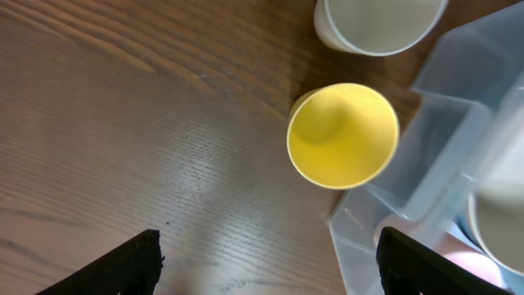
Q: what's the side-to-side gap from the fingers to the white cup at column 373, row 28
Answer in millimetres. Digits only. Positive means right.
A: 103
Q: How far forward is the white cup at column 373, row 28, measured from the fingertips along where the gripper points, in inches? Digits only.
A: 7.9
